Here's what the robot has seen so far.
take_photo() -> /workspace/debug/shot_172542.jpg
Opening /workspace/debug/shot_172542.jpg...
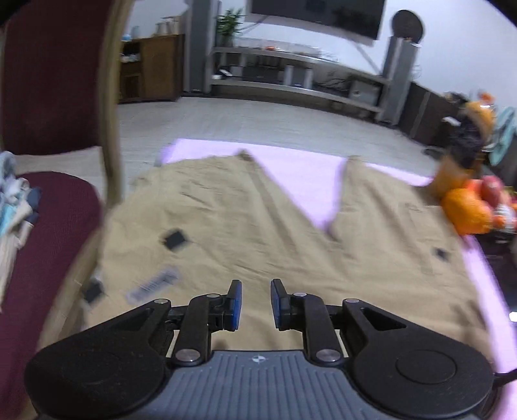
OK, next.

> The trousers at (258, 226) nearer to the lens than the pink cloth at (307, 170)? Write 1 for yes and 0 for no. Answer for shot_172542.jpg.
1
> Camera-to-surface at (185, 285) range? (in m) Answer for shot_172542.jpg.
0.247 m
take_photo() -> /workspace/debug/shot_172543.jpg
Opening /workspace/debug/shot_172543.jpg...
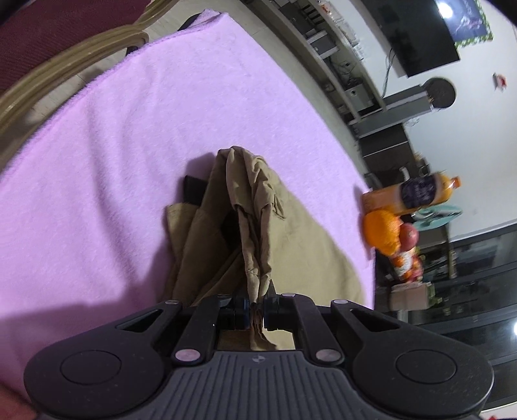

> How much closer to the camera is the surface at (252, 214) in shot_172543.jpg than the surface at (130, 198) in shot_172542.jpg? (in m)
0.163 m
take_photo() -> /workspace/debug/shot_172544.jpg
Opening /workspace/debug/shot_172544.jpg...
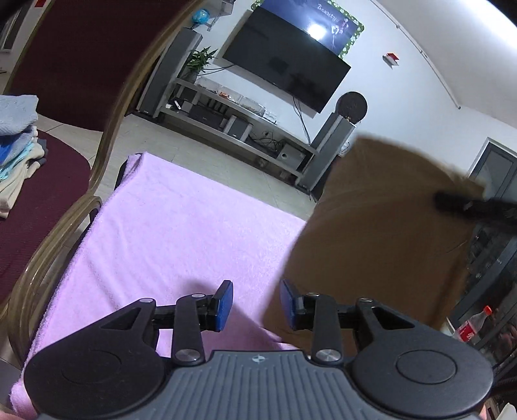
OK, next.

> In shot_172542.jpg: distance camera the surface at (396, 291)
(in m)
0.260 m
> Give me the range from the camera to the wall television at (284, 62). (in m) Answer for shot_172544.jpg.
1.969 m
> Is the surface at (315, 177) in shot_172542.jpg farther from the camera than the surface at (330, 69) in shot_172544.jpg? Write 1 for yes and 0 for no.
0
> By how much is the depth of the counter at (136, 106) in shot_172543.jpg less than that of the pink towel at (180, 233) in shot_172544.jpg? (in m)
0.222 m
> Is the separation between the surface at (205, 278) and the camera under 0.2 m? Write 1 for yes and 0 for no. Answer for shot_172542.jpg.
0
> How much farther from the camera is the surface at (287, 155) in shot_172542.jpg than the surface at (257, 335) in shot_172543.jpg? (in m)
0.360 m
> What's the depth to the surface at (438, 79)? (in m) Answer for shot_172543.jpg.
1.545 m
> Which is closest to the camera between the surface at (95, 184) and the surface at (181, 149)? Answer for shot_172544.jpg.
the surface at (95, 184)
